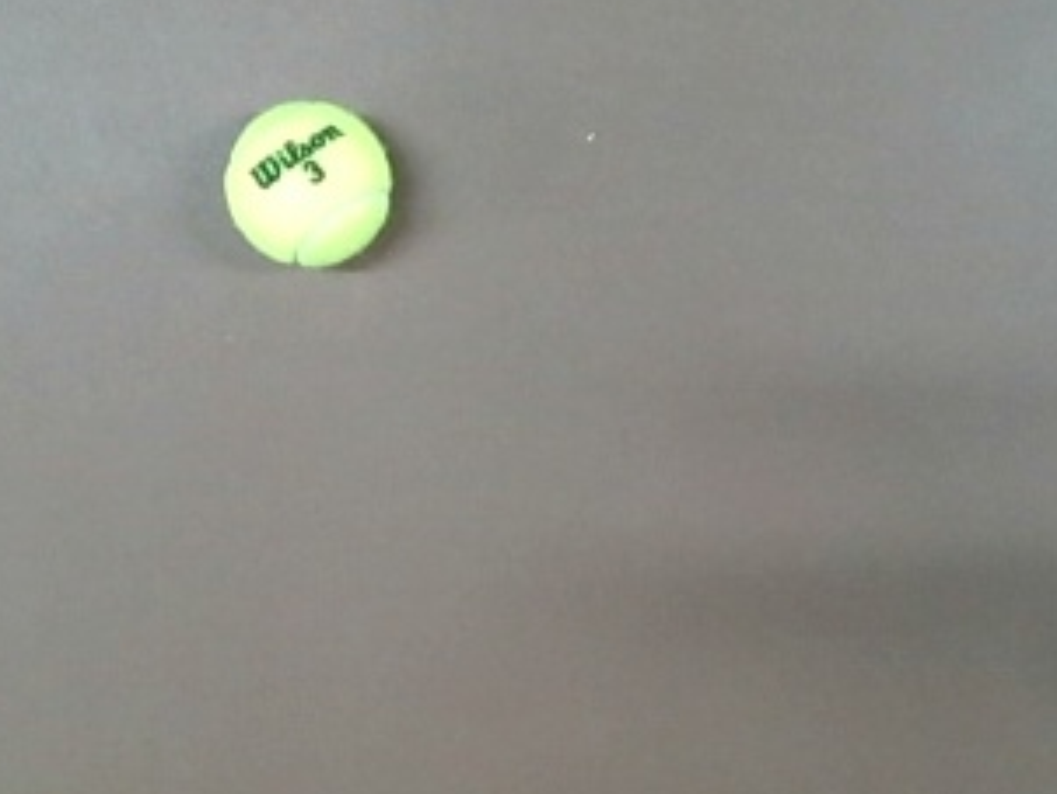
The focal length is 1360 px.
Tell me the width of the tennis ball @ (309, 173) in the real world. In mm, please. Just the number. 67
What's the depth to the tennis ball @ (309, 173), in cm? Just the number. 53.8
